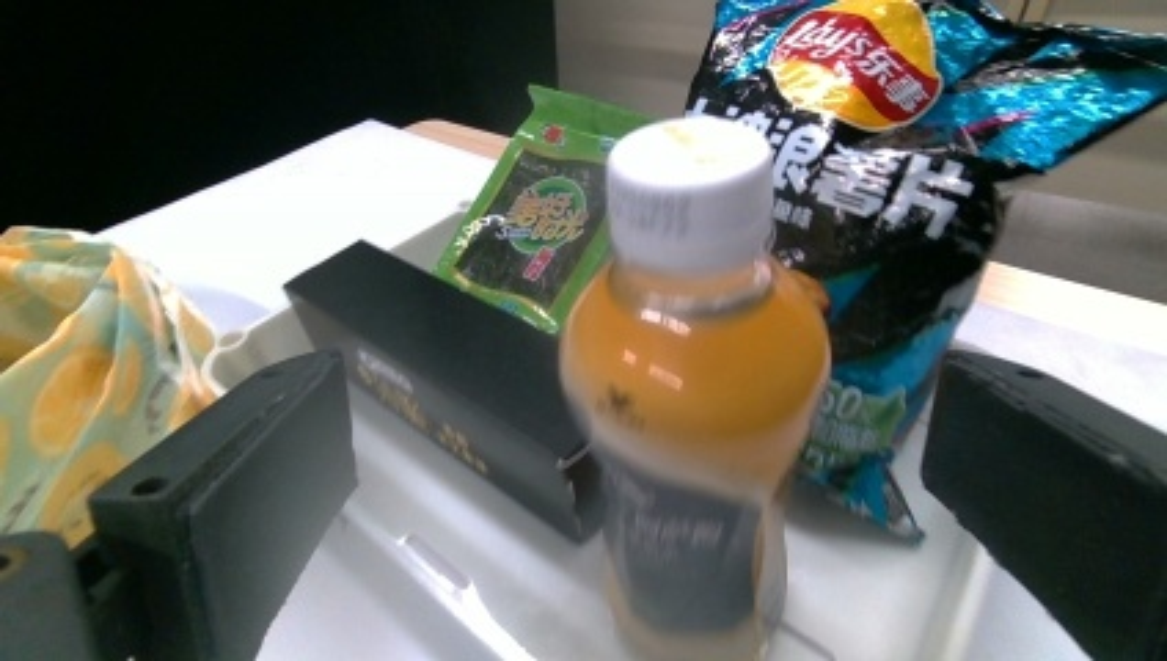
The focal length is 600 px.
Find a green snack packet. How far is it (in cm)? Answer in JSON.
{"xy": [524, 254], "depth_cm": 34.0}
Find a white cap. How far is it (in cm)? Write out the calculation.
Location: (692, 180)
Opposite edges: (609, 195), (772, 195)
Apparent size = 772 - 609 = 163 px
Actual size ≈ 3.1 cm
Distance = focal length × actual size / apparent size = 600 × 3.1 / 163 = 11.4 cm
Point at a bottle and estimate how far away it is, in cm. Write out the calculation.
Location: (694, 351)
Opposite edges: (562, 388), (821, 388)
Apparent size = 821 - 562 = 259 px
Actual size ≈ 5.6 cm
Distance = focal length × actual size / apparent size = 600 × 5.6 / 259 = 13.0 cm
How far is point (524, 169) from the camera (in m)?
0.36
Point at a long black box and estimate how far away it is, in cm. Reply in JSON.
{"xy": [452, 362], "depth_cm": 24.2}
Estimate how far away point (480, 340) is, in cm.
25.0
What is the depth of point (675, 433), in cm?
12.0
